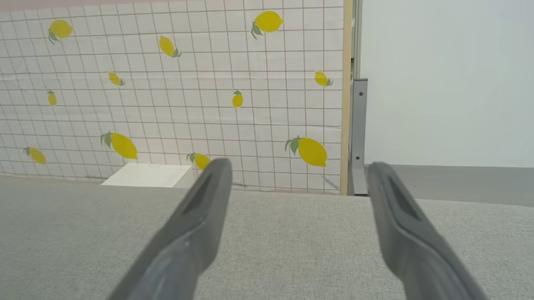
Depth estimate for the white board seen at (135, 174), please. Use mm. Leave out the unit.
1027
